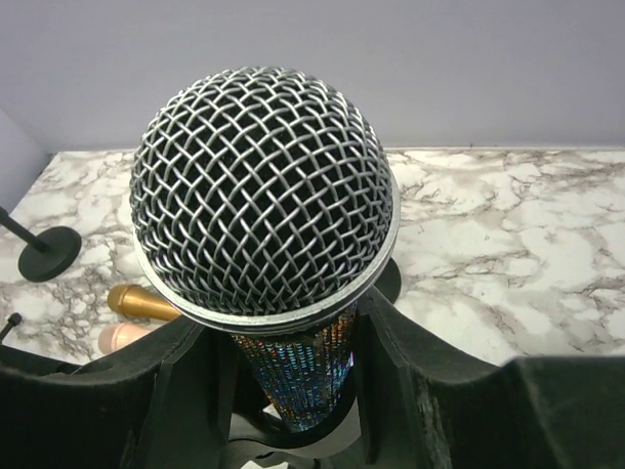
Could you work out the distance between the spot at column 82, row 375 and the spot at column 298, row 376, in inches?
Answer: 2.6 in
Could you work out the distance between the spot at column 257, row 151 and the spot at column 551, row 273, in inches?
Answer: 20.6 in
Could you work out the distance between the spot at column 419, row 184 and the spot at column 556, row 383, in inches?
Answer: 24.0 in
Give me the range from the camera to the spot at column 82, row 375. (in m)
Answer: 0.066 m
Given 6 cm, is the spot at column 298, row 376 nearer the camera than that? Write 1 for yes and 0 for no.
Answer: 0
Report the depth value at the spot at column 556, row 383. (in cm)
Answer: 3.2 cm
